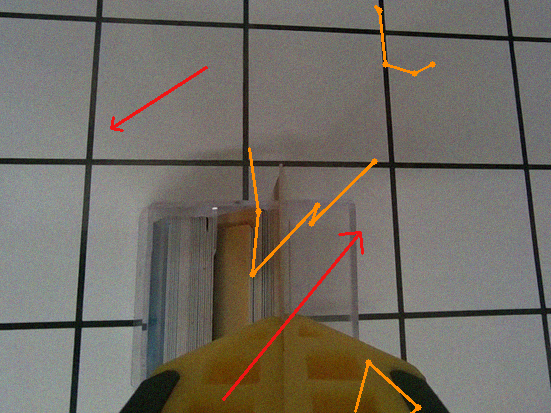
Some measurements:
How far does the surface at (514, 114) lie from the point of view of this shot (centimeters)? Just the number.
24.5
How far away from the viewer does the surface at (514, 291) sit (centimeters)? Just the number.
22.6
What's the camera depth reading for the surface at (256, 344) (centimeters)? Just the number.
7.4
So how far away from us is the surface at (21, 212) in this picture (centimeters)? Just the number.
20.7
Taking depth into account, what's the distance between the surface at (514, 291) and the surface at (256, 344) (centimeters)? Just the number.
22.6
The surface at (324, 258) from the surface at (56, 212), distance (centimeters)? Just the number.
16.9
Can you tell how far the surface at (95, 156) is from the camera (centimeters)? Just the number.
21.5
